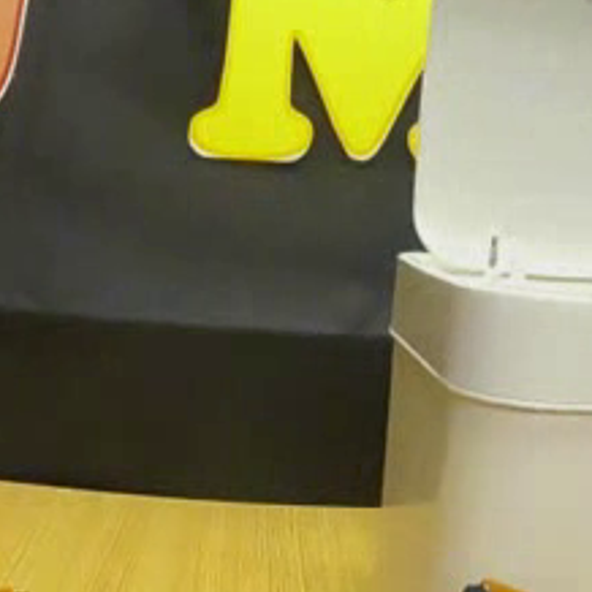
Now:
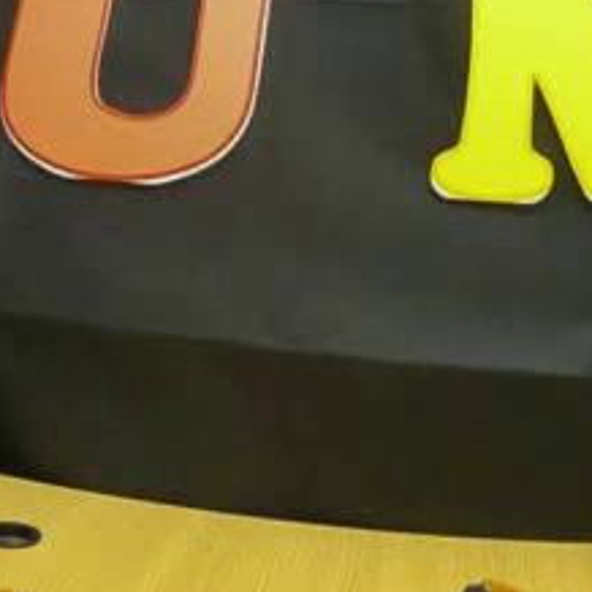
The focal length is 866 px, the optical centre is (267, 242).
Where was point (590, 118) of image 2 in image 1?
[352, 75]
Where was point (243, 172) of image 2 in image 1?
[1, 135]
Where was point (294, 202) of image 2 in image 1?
[52, 164]
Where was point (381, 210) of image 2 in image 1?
[139, 170]
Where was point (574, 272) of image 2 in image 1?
[334, 231]
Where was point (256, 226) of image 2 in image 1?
[15, 189]
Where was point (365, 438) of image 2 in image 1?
[127, 401]
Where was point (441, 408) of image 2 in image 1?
[201, 369]
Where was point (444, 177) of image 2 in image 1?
[202, 137]
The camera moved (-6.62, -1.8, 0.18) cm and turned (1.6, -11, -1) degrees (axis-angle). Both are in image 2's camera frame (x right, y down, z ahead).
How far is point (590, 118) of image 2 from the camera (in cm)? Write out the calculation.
In image 1: (352, 75)
Lens distortion: too large to triangulate
Depth ≈ 70.3 cm
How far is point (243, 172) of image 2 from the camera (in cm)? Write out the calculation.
In image 1: (1, 135)
Lens distortion: too large to triangulate
Depth ≈ 75.5 cm
